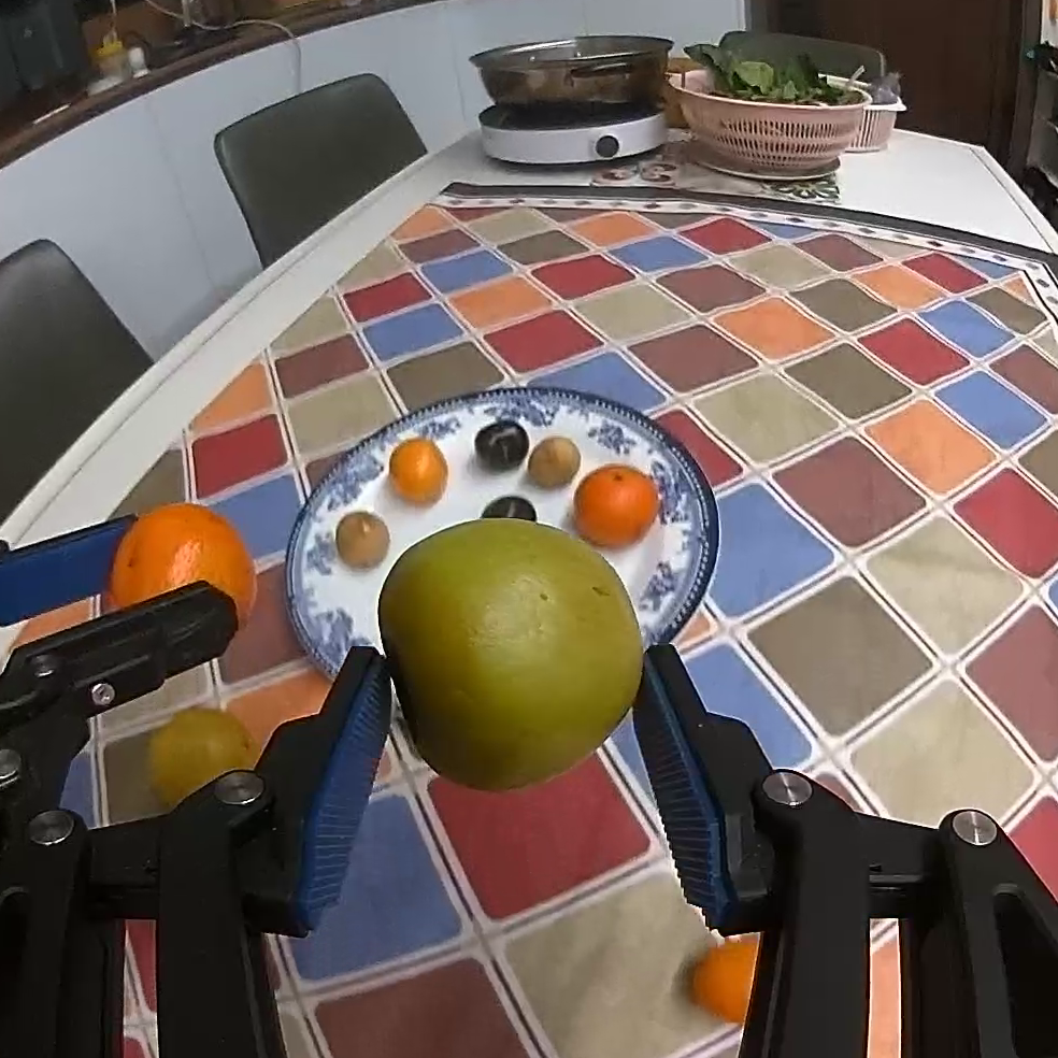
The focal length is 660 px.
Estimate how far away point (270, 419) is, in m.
0.448
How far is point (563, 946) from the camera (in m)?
0.194
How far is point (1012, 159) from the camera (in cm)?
149.0
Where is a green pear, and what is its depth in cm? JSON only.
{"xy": [510, 628], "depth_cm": 10.2}
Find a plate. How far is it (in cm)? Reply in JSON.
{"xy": [665, 570], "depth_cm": 29.8}
